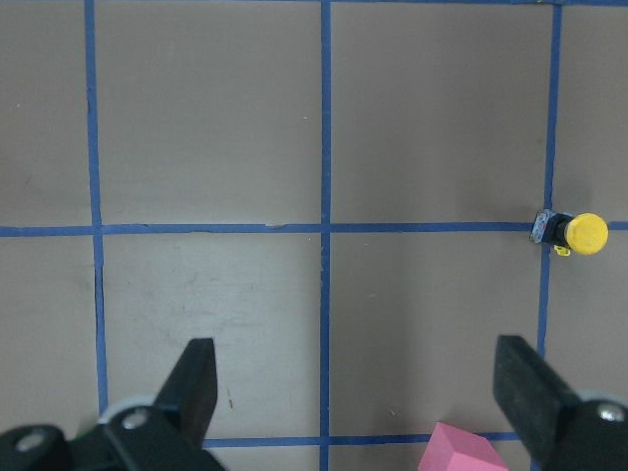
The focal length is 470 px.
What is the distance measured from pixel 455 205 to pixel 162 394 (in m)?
0.433

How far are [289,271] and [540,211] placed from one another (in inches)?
10.92

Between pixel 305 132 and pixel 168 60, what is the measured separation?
15.7cm

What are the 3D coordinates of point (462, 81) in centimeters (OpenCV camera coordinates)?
(15.5, -16.2, 48.5)

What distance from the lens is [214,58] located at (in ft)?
1.565

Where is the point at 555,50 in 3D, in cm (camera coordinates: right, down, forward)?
(25.4, -19.5, 48.4)

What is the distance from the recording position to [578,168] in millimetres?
495

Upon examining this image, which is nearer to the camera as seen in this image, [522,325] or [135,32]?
[135,32]

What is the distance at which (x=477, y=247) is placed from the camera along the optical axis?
19.71 inches

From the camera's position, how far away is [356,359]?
509 mm

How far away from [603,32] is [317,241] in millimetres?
373

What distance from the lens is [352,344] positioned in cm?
50.7

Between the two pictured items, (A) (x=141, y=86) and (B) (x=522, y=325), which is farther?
(B) (x=522, y=325)

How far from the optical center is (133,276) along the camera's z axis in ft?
1.624

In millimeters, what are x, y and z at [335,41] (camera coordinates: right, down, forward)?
(22, -200, 478)

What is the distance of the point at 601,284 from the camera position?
507 mm

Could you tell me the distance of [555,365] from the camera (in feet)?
1.687

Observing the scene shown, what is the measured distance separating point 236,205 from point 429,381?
0.285m

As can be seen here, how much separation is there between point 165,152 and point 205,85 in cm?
8.1

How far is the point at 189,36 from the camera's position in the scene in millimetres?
474
